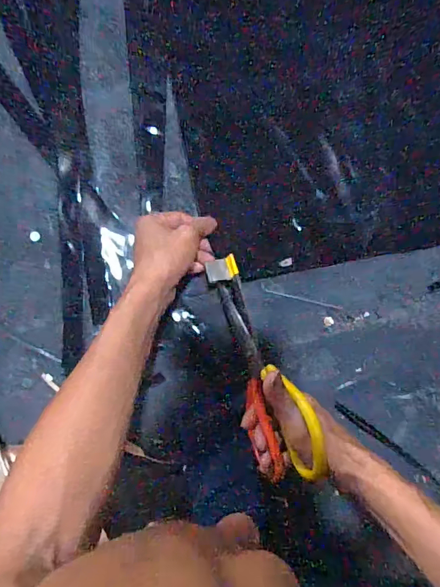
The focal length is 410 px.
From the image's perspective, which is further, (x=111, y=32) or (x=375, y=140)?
(x=375, y=140)

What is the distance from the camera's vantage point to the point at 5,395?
0.491 metres

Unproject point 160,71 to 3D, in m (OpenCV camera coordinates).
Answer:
(-0.071, -0.264, 0.488)

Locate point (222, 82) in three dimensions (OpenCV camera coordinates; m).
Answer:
(0.003, -0.254, 0.494)

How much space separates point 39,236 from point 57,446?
28.6 cm

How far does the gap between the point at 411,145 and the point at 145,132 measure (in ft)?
1.099

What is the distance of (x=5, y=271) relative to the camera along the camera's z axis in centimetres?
49.9

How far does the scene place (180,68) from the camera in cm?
49.1

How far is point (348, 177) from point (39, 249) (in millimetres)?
401

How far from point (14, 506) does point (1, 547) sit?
2.4cm

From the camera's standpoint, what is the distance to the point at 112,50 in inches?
18.81

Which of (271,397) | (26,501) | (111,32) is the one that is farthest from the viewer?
(111,32)

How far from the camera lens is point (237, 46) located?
481 millimetres

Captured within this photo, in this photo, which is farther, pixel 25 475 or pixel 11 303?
pixel 11 303

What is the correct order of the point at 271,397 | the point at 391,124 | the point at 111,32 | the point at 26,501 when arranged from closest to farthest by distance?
the point at 26,501 → the point at 271,397 → the point at 111,32 → the point at 391,124

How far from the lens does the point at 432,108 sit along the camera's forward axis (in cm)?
50.5

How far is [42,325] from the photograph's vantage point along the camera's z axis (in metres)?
0.503

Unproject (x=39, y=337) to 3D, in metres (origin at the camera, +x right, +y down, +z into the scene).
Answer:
(-0.221, 0.055, 0.502)

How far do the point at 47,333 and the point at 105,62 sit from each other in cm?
33.1

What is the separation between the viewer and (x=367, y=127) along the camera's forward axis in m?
0.522

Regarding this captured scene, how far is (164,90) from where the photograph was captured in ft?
1.620

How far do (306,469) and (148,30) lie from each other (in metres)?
0.503
